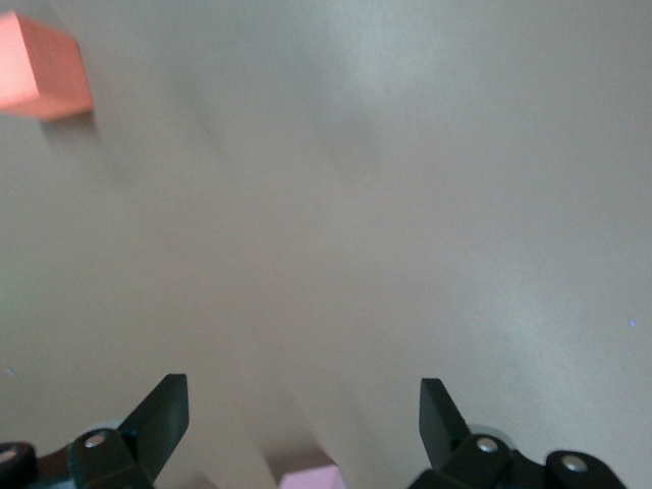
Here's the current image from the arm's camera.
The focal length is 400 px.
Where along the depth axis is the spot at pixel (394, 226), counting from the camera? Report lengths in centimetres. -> I'd estimate 34.0cm.
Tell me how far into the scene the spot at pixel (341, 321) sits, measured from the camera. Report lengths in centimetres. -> Depth: 36.6cm.
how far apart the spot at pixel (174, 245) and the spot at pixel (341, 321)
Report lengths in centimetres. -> Just about 17.9cm.
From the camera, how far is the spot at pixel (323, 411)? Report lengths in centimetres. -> About 38.7cm.
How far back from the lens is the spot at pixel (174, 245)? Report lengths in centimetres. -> That's 38.6cm.
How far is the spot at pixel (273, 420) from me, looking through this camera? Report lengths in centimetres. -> Close to 40.0cm.
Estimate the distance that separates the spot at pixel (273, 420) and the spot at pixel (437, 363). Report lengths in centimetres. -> 17.6cm
